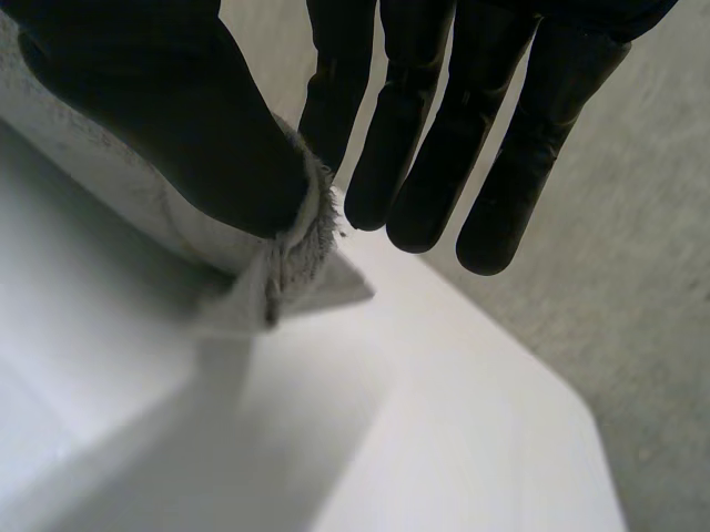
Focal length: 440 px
What's the as-the-crow-flies distance from pixel (x=440, y=275) to pixel (x=611, y=167) (centimeters)? Format: JSON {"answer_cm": 26.7}
Is the gap between the camera and pixel (x=611, y=167) smaller than 100 cm? Format: JSON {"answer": true}
Give me the depth of pixel (x=544, y=259). Answer in centimeters. Format: JSON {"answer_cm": 61.5}
Which is closer to where the photo was taken from, pixel (x=340, y=498) or pixel (x=500, y=354)? Format: JSON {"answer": "pixel (x=340, y=498)"}
What's the depth of pixel (x=440, y=275) in this frame (centimeters)? Format: JSON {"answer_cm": 66.5}
